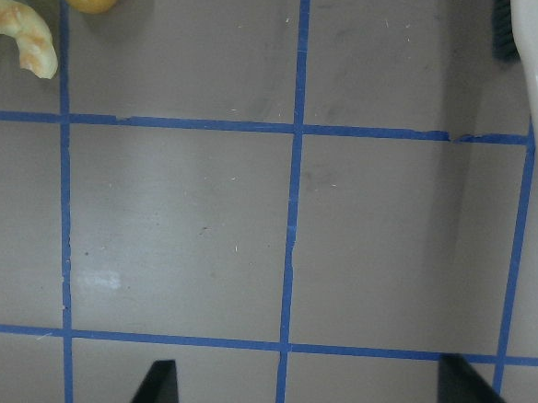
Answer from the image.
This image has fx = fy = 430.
Q1. Is the claim 'the brush handle seen at (x=533, y=8) is not on the left side of the photo' correct?
A1. yes

Q2. Hand placement for shoving the brush handle seen at (x=533, y=8) away from the gripper: right or left side of it, from the camera's view?
A2. left

